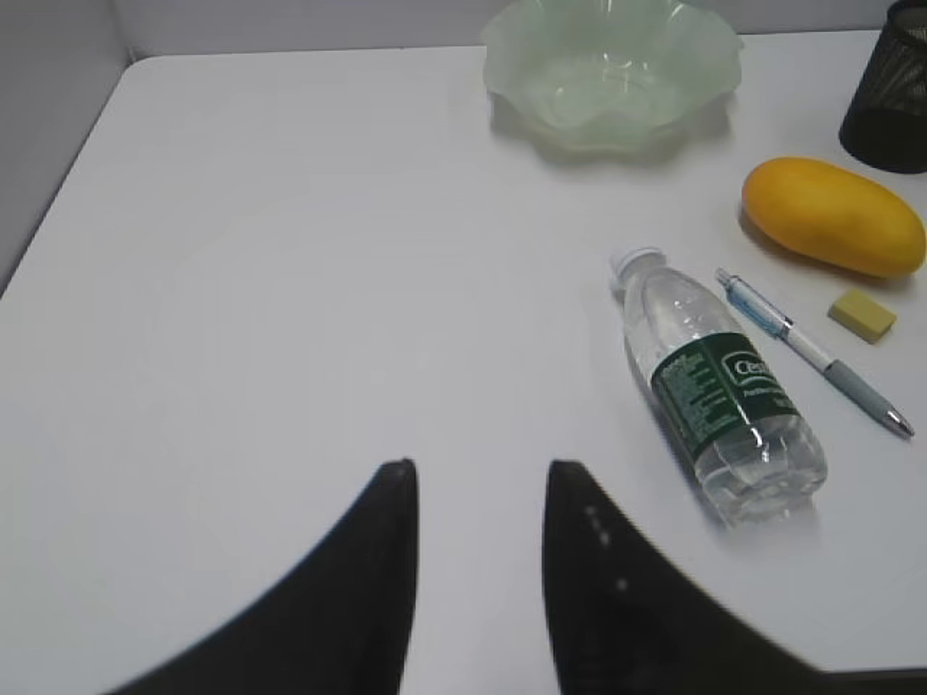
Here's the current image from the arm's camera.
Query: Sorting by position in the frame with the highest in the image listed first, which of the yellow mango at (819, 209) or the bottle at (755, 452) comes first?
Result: The yellow mango
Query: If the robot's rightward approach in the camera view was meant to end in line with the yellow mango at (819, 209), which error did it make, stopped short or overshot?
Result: Stopped short
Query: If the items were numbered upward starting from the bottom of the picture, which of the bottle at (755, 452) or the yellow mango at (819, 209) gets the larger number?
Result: The yellow mango
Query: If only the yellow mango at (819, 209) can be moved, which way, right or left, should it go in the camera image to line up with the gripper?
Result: Left
